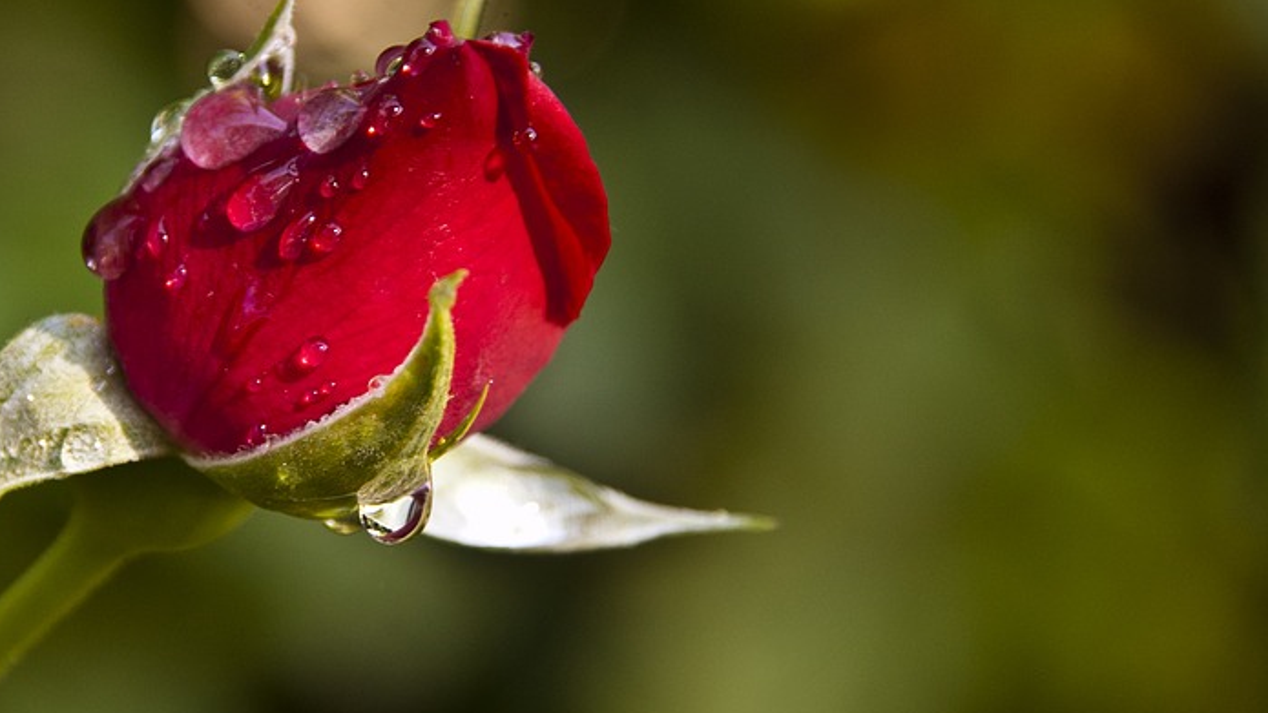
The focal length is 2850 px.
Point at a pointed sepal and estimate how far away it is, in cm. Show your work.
Position in the image: (550, 507)
Edge pixels: (436, 489), (772, 526)
Apparent size = sqrt((772 - 436)^2 + (526 - 489)^2) = 338 px
True size: about 2.0 cm
Distance from the camera = focal length * true size / apparent size = 2850 * 2.0 / 338 = 16.9 cm
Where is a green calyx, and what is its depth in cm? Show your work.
Position in the image: (360, 438)
Edge pixels: (265, 507), (462, 278)
Apparent size = sqrt((462 - 265)^2 + (507 - 278)^2) = 302 px
True size: about 1.6 cm
Distance from the camera = focal length * true size / apparent size = 2850 * 1.6 / 302 = 15.1 cm
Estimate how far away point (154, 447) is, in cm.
15.9
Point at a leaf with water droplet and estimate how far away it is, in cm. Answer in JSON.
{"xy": [0, 436], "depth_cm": 15.3}
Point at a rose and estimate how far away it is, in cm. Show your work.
Position in the image: (349, 241)
Edge pixels: (108, 329), (590, 157)
Apparent size = sqrt((590 - 108)^2 + (329 - 157)^2) = 512 px
True size: about 2.8 cm
Distance from the camera = focal length * true size / apparent size = 2850 * 2.8 / 512 = 15.6 cm
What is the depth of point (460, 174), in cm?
15.1
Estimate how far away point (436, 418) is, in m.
0.150
